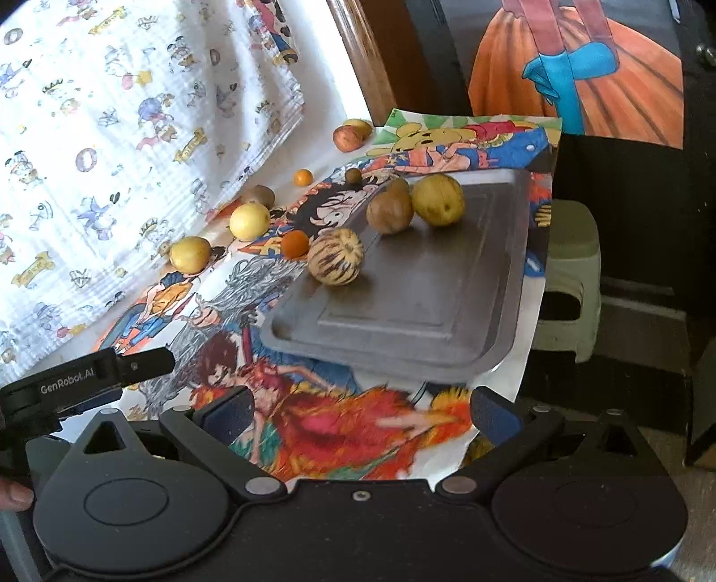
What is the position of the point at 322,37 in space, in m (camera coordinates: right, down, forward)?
(-0.090, -0.623, 0.581)

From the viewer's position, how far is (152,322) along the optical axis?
38.0cm

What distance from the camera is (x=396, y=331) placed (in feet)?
0.798

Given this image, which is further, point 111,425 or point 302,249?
point 302,249

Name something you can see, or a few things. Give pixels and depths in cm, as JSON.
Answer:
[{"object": "hanging printed cloth", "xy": [134, 134], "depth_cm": 35.2}, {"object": "metal tray", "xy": [403, 314], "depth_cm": 25.5}]

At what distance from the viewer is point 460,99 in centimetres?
74.4

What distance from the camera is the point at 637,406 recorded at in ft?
2.027

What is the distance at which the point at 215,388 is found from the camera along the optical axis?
0.249m

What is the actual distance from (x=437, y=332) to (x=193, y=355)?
0.224 m

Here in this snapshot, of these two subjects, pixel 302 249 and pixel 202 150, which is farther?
pixel 202 150

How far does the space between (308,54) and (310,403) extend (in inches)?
28.98

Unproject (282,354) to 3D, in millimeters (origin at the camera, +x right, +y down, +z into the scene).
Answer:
(-64, 37, 266)

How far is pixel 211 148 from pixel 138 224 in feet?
0.564

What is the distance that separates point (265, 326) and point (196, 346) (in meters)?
0.086

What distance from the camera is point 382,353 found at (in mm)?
229

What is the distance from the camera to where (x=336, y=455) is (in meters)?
0.182

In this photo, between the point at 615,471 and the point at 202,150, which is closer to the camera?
the point at 615,471

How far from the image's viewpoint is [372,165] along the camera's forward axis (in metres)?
0.509
